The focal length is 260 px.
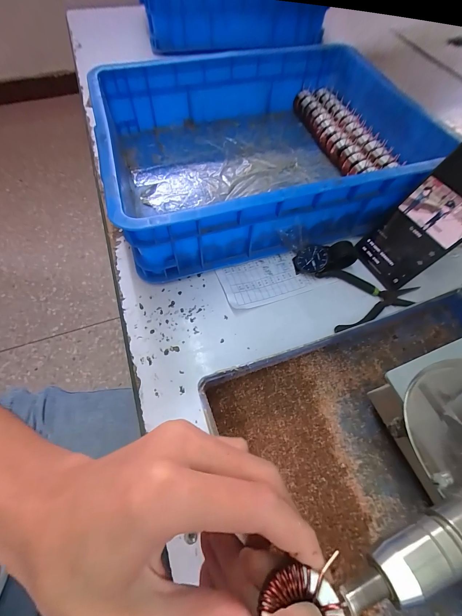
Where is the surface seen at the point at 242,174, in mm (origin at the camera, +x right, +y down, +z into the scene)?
(19, -209, 412)

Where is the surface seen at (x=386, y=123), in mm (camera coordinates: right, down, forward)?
(228, -271, 384)

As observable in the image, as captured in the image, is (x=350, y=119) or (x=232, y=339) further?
(x=350, y=119)

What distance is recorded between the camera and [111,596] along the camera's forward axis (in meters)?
0.103

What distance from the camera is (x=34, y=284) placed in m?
1.192

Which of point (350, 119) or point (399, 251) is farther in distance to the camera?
point (350, 119)

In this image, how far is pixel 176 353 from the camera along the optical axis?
284 mm

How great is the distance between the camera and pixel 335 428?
24.8 cm

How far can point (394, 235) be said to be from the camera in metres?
0.315

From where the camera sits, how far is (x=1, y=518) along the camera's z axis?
0.138 meters

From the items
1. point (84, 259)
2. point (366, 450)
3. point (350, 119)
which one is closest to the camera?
point (366, 450)

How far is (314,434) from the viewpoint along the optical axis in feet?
0.799

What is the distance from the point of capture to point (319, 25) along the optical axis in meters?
0.613

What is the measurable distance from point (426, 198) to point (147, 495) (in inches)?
14.47

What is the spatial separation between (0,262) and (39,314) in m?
0.389

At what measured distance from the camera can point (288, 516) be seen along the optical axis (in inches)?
4.47

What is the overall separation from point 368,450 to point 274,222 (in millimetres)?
246

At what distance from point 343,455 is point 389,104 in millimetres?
464

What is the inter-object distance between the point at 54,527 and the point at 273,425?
0.570ft

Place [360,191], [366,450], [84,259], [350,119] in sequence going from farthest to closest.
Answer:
[84,259] > [350,119] > [360,191] > [366,450]

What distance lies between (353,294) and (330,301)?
0.105 ft

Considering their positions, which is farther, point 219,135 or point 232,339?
point 219,135

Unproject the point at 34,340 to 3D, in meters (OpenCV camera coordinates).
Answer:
(-0.793, 0.131, 1.056)
